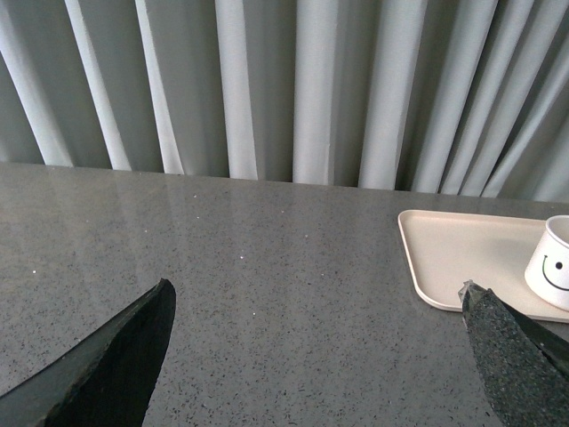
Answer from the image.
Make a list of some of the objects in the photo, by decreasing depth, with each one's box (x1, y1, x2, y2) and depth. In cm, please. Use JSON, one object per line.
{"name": "gray curtain", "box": [0, 0, 569, 202], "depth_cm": 55.5}
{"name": "beige tray", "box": [398, 210, 569, 323], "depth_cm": 51.7}
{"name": "white smiley mug", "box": [525, 215, 569, 310], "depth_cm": 41.6}

